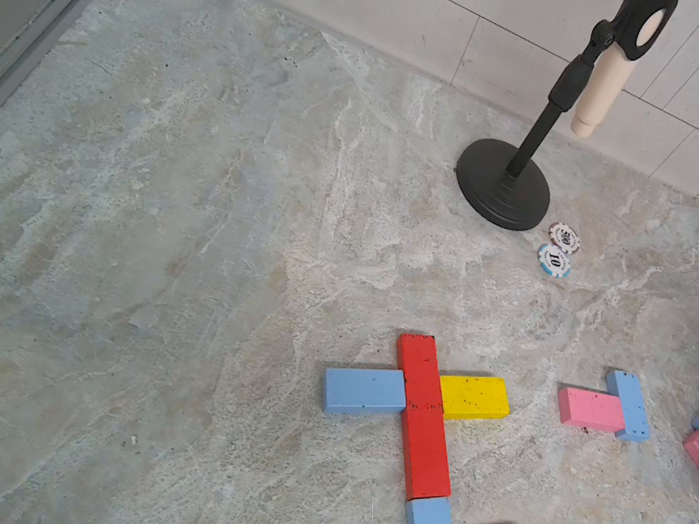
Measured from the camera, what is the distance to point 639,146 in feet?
1.98

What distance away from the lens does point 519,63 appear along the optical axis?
57.2cm

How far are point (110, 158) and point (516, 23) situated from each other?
1.466 feet

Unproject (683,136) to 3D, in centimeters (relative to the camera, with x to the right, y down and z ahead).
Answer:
(46.9, -16.8, 57.6)

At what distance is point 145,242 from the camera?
15.00 inches

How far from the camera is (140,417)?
0.31m

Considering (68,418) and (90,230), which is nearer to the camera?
(68,418)

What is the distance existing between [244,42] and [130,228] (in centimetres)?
24.5

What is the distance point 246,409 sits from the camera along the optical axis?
32.6 cm

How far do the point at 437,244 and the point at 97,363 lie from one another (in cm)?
28.1

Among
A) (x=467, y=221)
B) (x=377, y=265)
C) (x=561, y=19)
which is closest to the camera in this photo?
(x=377, y=265)

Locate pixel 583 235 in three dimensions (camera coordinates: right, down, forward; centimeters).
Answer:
(27.6, -3.0, 49.5)

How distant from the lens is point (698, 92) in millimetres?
529

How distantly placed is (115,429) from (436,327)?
237 mm

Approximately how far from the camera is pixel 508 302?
0.42 metres

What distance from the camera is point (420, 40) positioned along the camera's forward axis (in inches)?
23.19

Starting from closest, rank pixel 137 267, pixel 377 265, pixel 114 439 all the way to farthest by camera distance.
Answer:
pixel 114 439
pixel 137 267
pixel 377 265

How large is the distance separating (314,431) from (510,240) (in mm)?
277

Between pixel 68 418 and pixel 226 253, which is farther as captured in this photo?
pixel 226 253

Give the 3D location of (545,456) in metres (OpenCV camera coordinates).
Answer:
(0.164, 0.154, 0.345)

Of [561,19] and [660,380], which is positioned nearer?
[660,380]

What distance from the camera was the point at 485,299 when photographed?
16.46 inches

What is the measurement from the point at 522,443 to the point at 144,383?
0.28 meters
